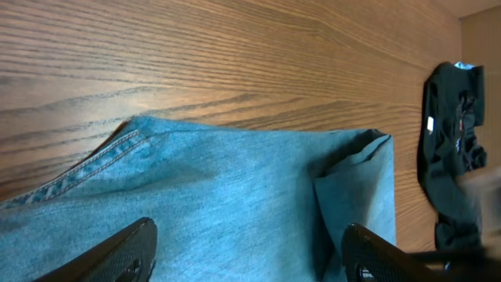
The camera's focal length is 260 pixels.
Measured at the fingertips, my distance to the jeans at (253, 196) is 15.3 cm.
